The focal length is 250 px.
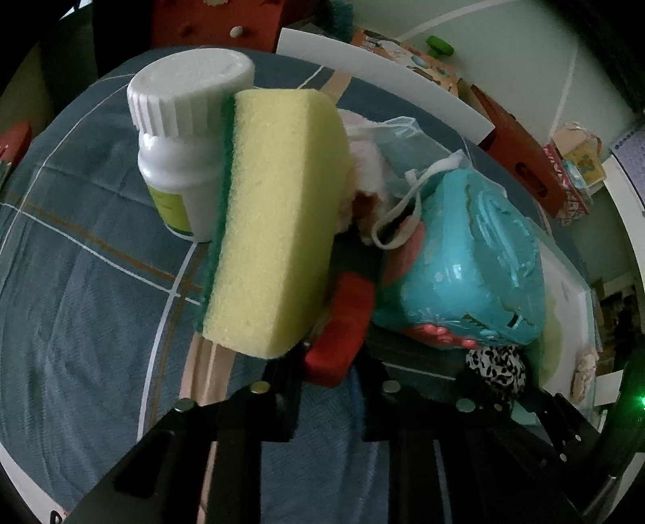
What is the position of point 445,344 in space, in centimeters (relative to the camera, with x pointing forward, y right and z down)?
(12.9, 7.3, 3.9)

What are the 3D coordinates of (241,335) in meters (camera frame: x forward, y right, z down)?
(0.073, -0.025, 0.018)

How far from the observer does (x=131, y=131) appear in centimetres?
13.9

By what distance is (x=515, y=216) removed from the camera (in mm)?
98

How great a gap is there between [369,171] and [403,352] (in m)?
0.11

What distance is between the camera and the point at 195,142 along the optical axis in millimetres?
70

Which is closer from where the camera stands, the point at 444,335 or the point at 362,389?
the point at 362,389

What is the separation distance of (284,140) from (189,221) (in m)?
0.07

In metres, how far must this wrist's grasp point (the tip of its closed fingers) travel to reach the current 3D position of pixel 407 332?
0.05

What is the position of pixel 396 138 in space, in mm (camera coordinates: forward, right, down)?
(118, 42, -78)

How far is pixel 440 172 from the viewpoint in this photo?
0.342ft

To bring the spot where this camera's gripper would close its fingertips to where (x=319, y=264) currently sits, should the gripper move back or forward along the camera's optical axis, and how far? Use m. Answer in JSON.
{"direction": "back", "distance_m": 0.040}

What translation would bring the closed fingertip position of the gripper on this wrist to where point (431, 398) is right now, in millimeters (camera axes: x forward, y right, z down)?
(12, 75, 47)

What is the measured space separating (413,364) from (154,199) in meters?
0.18

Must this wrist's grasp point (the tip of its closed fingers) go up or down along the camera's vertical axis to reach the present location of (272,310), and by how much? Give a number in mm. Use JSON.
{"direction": "up", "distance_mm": 25}

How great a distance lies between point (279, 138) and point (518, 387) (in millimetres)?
201

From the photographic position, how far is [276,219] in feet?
0.23

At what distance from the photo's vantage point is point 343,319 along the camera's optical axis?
92 millimetres

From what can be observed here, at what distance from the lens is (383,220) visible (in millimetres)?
124

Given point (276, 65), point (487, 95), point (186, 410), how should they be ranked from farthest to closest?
point (487, 95), point (276, 65), point (186, 410)

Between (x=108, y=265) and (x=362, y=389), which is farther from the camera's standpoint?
(x=108, y=265)

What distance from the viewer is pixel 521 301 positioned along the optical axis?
8.1cm

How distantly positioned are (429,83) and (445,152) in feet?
1.05

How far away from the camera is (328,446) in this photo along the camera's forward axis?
0.12 meters

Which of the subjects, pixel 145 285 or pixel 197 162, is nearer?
pixel 197 162

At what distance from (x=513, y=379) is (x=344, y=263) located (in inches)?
5.83

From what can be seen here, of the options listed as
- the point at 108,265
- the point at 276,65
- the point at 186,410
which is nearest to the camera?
the point at 186,410
